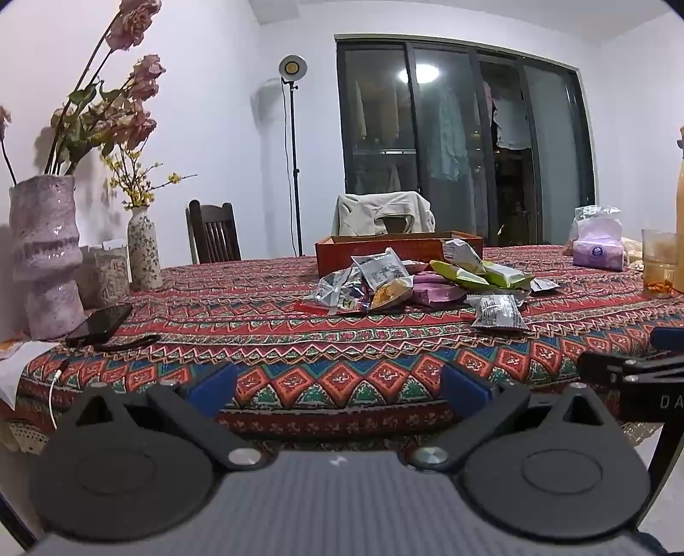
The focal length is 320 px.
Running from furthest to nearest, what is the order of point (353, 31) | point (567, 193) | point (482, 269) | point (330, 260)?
point (567, 193) → point (353, 31) → point (330, 260) → point (482, 269)

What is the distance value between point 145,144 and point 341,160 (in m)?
1.56

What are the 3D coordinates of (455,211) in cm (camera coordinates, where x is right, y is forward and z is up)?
(107.8, 279.5, 68.7)

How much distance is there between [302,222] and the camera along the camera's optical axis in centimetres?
215.7

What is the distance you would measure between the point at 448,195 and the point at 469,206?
235 millimetres

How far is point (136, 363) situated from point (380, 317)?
0.903ft

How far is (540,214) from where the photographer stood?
228.3 cm

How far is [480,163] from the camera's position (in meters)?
2.53

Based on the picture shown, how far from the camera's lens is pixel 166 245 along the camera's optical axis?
0.92 metres

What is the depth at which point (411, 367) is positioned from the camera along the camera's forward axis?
0.24 meters

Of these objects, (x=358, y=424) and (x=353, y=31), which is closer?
(x=358, y=424)

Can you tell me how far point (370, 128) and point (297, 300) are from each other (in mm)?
2534

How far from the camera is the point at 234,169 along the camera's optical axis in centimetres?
157.5

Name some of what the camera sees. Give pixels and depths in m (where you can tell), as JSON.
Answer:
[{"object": "silver packet", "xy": [498, 312], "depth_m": 0.291}, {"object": "snack packets", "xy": [421, 279], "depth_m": 0.456}, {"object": "red wooden box", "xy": [401, 251]}, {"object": "black phone", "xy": [101, 325], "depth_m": 0.350}, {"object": "pink vase", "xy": [45, 257]}, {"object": "purple tissue pack", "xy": [599, 252], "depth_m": 0.546}]

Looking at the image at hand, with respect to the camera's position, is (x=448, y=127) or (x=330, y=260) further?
(x=448, y=127)

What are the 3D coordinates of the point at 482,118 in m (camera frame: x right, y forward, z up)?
(1.145, 2.141, 1.345)

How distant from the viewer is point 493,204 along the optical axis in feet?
7.48

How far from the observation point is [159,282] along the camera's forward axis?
64.2 cm
